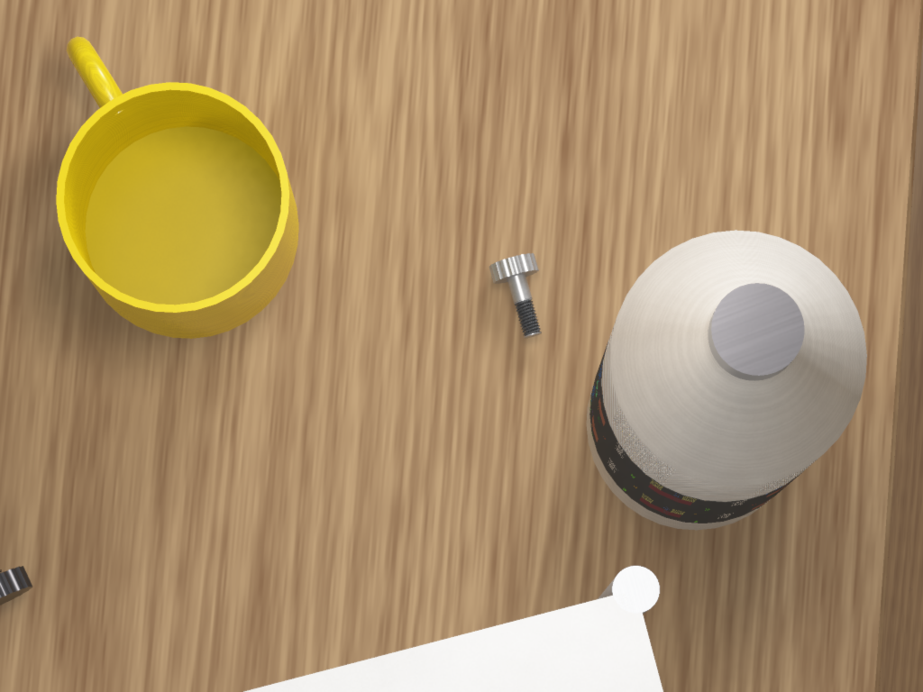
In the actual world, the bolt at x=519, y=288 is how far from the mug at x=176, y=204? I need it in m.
0.15 meters
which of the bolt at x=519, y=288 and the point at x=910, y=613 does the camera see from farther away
the point at x=910, y=613
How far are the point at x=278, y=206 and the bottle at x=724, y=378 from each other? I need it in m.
0.34 meters
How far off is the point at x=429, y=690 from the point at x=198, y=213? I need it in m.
0.37 meters
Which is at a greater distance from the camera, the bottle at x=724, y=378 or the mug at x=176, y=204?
the mug
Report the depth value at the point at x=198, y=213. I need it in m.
1.46 meters
